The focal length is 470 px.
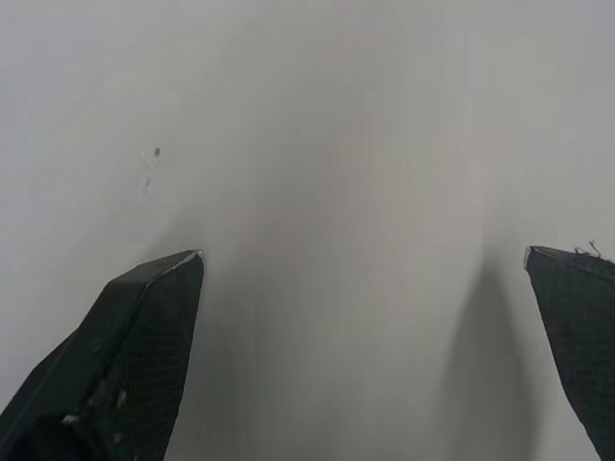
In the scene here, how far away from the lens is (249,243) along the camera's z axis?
11.2 cm

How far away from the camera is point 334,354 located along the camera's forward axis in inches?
4.13

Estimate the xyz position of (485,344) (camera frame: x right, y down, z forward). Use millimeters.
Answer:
(43, 27, 109)

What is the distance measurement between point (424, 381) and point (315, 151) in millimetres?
63

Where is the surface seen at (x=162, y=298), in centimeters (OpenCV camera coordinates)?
(-2.4, 1.1, 7.8)

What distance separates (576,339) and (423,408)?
37 mm

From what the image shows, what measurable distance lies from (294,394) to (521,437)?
5.2cm

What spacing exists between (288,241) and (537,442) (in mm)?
73

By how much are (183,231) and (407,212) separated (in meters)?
0.055

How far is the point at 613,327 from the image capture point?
7.0 centimetres

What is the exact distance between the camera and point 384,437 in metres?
0.100

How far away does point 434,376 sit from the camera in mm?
105

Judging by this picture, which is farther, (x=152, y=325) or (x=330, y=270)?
(x=330, y=270)

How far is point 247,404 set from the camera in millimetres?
97

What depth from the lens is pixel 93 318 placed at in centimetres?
6.9

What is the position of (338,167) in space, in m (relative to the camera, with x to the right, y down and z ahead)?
(0.008, -0.016, 0.121)

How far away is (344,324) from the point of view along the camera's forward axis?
107 millimetres

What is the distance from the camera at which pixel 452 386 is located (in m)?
0.105

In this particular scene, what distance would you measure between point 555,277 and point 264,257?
6.3 centimetres

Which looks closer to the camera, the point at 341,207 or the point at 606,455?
the point at 606,455

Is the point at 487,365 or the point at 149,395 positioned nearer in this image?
the point at 149,395
